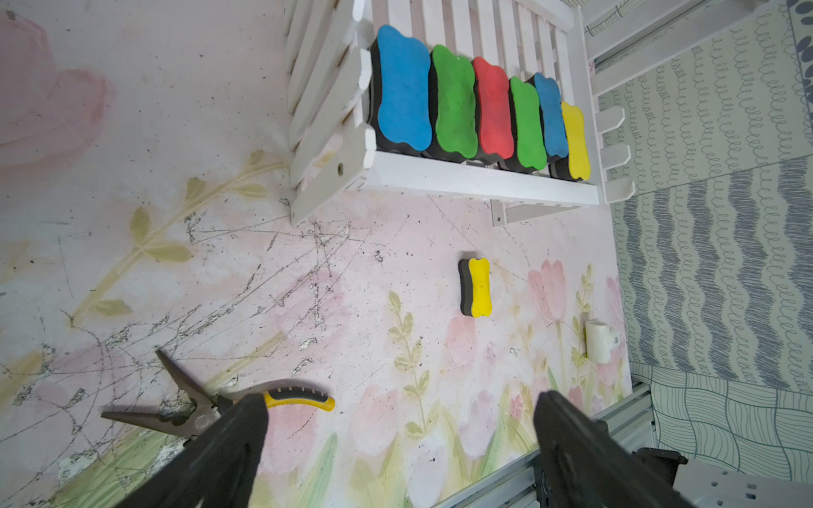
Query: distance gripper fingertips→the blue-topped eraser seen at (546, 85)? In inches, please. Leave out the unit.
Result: 11.1
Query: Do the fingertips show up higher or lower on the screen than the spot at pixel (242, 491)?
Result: higher
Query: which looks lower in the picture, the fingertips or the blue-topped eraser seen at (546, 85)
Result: the fingertips
